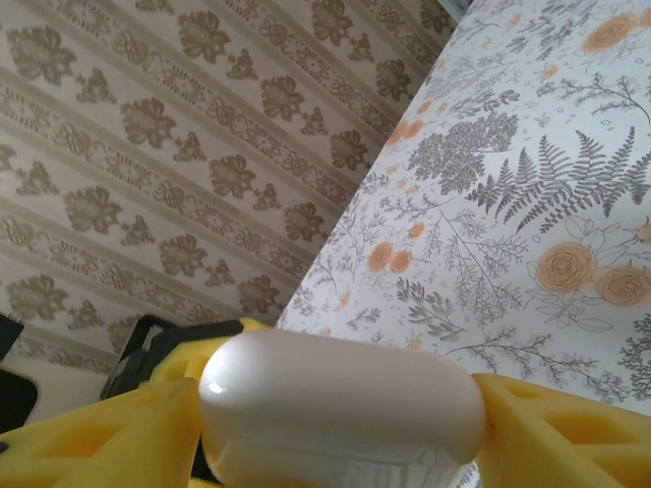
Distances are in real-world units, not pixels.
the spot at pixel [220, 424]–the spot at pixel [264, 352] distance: 1.6 centimetres
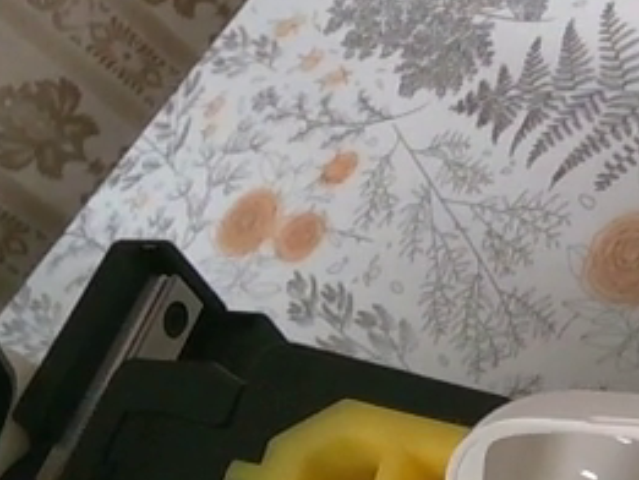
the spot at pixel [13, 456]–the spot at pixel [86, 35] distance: 54.3 centimetres
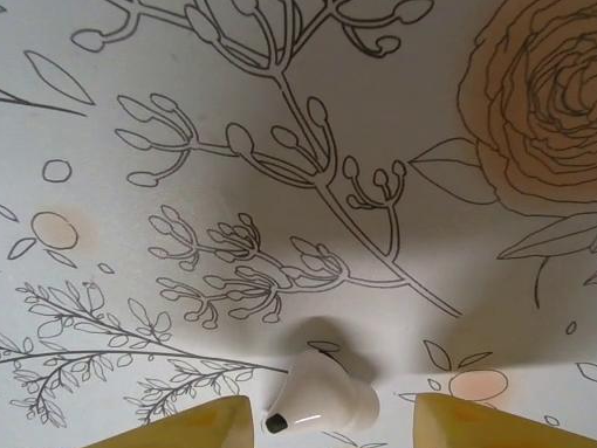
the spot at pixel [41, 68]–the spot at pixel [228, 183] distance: 3.4 centimetres
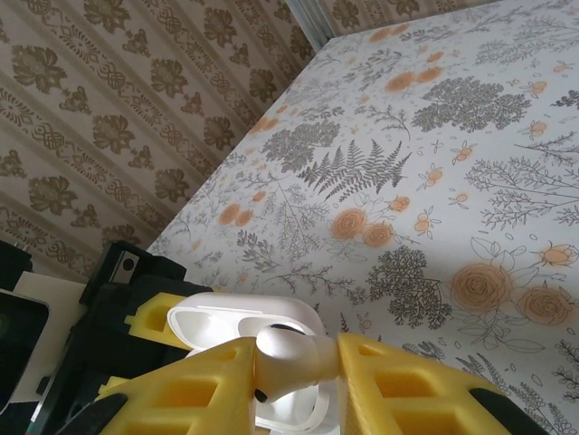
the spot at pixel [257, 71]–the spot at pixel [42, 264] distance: 54.0 centimetres
